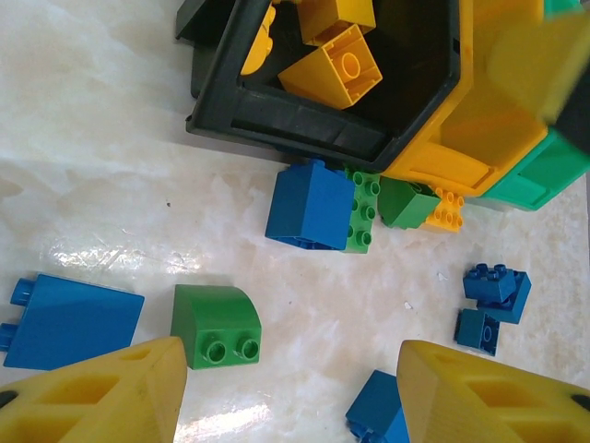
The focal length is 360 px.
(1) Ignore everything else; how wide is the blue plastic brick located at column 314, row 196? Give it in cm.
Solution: 4.3 cm
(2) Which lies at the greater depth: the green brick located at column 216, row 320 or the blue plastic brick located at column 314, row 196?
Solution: The blue plastic brick
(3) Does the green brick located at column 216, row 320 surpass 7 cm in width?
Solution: Nope
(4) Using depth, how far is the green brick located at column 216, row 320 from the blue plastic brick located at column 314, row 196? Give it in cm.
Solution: 7.6 cm
